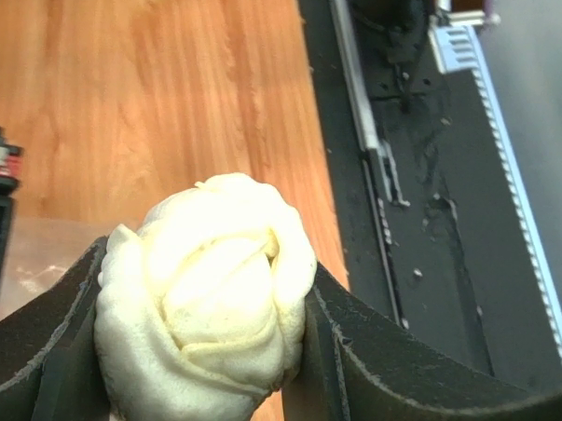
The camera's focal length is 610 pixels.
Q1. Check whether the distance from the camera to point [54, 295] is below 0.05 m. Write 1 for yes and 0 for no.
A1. 0

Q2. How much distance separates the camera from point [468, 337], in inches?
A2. 20.3 in.

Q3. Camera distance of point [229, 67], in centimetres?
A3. 59.0 cm.

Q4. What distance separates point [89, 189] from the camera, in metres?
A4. 0.538 m.

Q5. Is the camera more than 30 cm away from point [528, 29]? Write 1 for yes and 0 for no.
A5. 1

